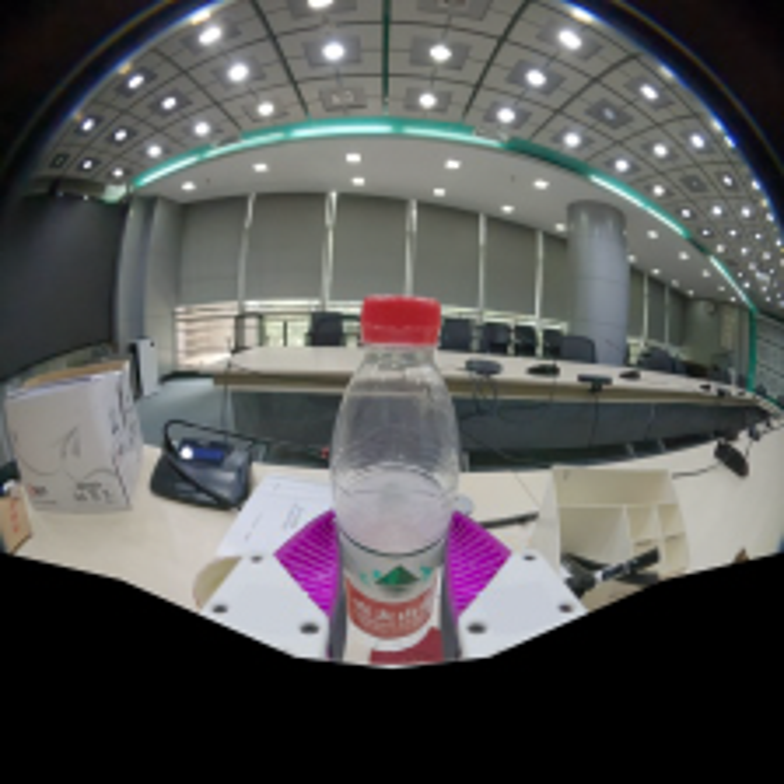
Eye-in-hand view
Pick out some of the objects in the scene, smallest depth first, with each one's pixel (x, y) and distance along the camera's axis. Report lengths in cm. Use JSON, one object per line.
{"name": "beige plastic desk organizer", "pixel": [607, 516], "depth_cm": 28.1}
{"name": "white paper sheet", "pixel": [281, 505], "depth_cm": 40.6}
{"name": "black office chair", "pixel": [572, 348], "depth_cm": 274.6}
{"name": "black office chair", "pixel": [327, 327], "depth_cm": 426.5}
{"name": "black office chair", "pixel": [250, 330], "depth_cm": 427.1}
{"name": "black office chair", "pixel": [456, 334], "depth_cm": 456.0}
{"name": "black office chair", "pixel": [495, 337], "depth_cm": 488.8}
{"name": "black office chair", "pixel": [551, 341], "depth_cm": 506.2}
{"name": "black office chair", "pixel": [526, 341], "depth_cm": 507.0}

